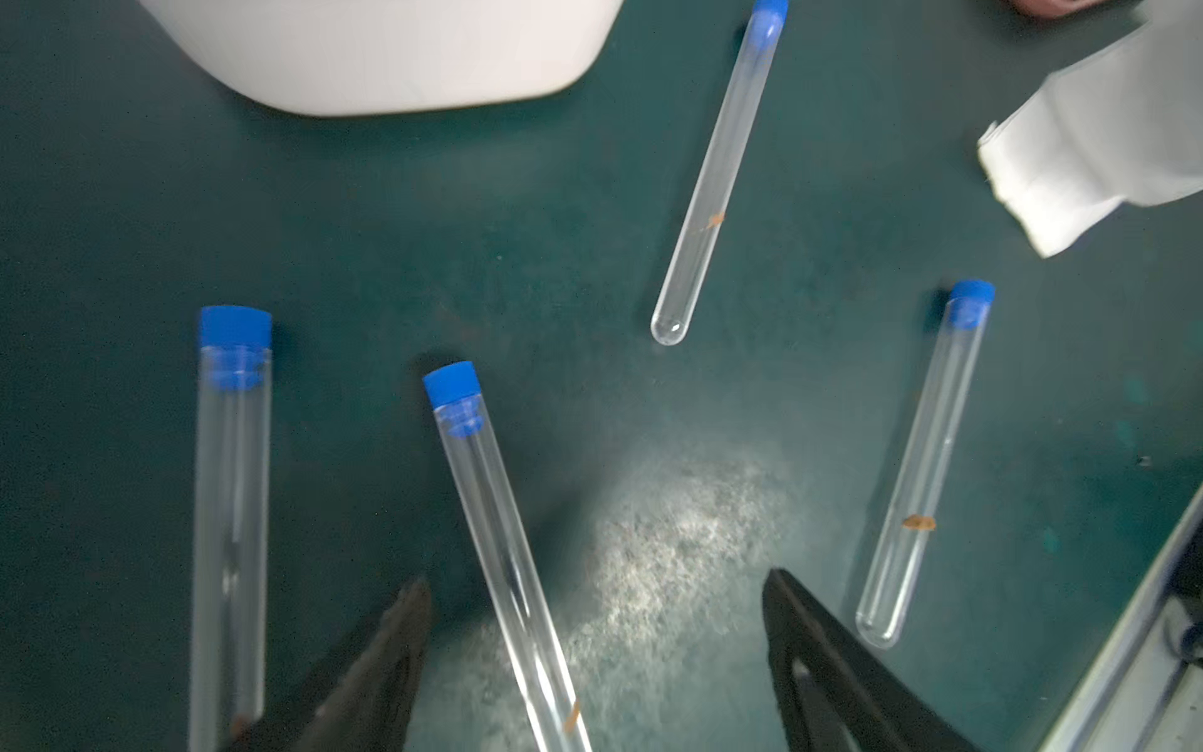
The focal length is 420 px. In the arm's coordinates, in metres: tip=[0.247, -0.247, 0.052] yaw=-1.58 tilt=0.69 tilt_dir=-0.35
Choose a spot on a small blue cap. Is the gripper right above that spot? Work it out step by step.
Small blue cap: at (453, 382)
Going straight down, the gripper lands at: (556, 550)
Gap right in the picture ≈ -0.034 m
Gap up in the picture ≈ 0.051 m
Picture right, in the arm's axes = (cos(yaw), sin(yaw)) = (cos(-1.58), sin(-1.58)) = (-0.009, -1.000)
Picture up, in the arm's axes = (-sin(yaw), cos(yaw)) = (1.000, -0.009)
Move = gap right * picture right + gap up * picture up = -0.034 * (-0.009, -1.000) + 0.051 * (1.000, -0.009) = (0.051, 0.034) m
Goal = tip + move = (0.247, -0.247) + (0.051, 0.034) = (0.298, -0.213) m
Distance to move = sqrt(0.051^2 + 0.034^2) = 0.061 m
Lined up (within 0.02 m)? 0.061 >= 0.02, so no
